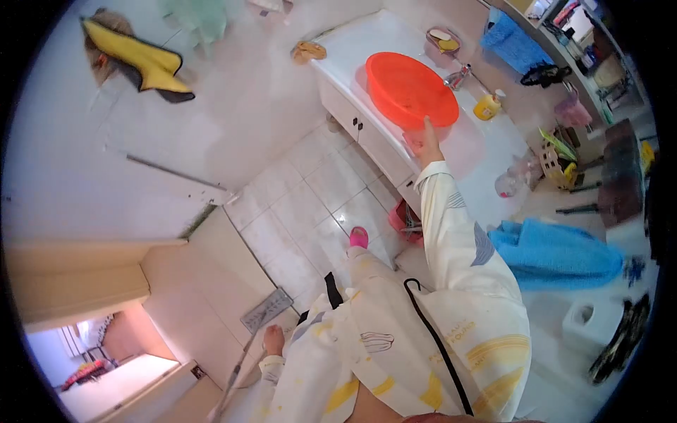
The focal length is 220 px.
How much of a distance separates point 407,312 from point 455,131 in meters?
0.782

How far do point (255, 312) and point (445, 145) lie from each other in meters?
1.463

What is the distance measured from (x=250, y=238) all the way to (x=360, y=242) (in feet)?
2.470

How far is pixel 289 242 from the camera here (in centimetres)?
139.0

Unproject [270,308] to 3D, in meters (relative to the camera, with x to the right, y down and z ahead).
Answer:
(-0.422, 0.647, 1.268)

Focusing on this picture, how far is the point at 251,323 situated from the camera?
126.9cm

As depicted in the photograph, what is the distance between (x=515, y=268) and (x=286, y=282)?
129.9 cm

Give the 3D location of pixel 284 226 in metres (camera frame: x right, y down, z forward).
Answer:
(-0.329, 0.116, 1.407)

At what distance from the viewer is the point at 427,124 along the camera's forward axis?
499 mm

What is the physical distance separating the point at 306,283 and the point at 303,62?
1.218 metres

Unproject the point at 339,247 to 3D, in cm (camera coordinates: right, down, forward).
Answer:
(2.8, 24.4, 135.8)

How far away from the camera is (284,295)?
50.97 inches

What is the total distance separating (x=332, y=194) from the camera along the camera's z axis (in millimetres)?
1418

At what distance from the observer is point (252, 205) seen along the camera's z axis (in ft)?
4.679

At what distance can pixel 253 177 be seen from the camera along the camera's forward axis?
4.674 feet

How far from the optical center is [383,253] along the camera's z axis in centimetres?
135.4

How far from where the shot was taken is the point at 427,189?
41.3cm

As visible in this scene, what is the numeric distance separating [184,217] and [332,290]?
1298 mm
